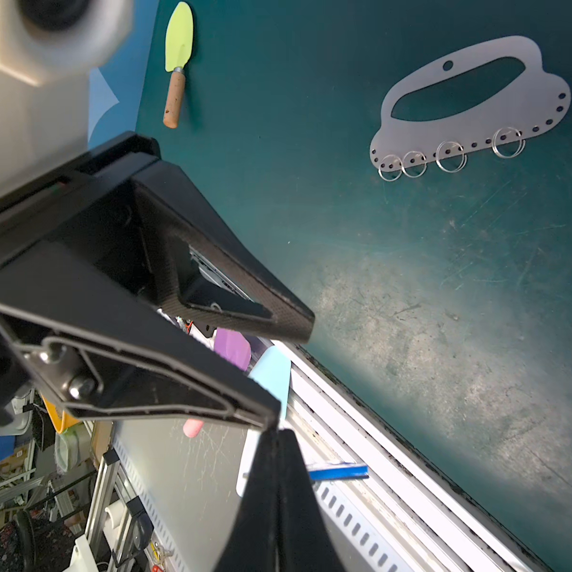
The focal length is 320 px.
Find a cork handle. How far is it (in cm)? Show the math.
Position in the image: (177, 82)
Edges: (169, 127), (180, 68)
Size in pixels = √((180 − 169)² + (127 − 68)²) = 60 px
Actual size ≈ 9.2 cm
Depth = focal length × actual size / size in pixels = 320 × 9.2 / 60 = 49.1 cm
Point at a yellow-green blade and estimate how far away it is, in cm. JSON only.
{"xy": [180, 32], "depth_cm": 52.1}
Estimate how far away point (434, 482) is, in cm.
29.6
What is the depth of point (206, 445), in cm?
51.7
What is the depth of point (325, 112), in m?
0.363
